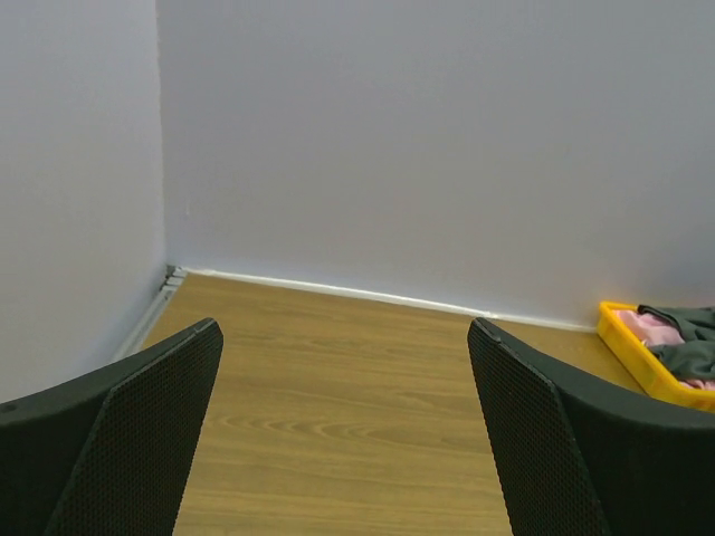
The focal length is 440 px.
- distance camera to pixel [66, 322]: 49.4 centimetres
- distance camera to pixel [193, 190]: 74.0 centimetres
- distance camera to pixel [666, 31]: 63.2 centimetres
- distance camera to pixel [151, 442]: 10.0 centimetres
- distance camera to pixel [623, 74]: 66.0 centimetres
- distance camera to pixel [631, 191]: 75.2 centimetres
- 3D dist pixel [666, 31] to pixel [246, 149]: 65.4 centimetres
